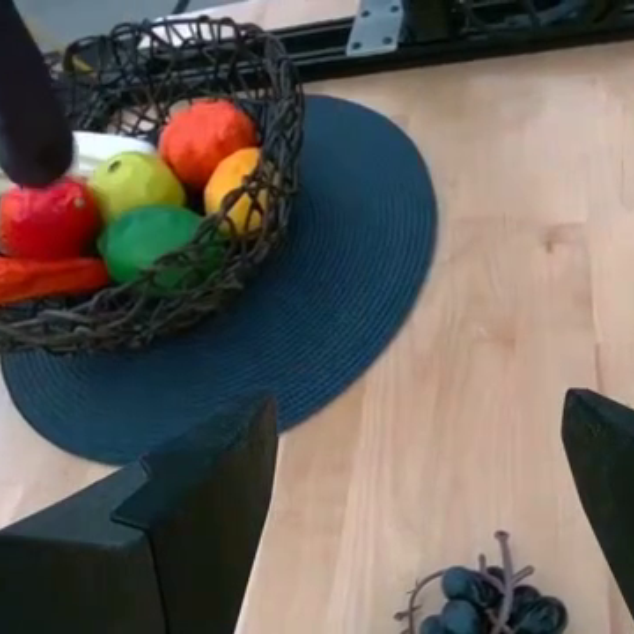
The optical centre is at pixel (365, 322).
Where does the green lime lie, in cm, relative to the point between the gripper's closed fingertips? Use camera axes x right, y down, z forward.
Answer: (-15.4, -7.3, 27.3)
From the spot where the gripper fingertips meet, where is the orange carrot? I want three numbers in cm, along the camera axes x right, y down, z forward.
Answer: (-25.0, -4.9, 27.8)
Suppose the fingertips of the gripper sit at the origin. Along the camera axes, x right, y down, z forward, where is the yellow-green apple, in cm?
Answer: (-18.2, -12.5, 31.6)
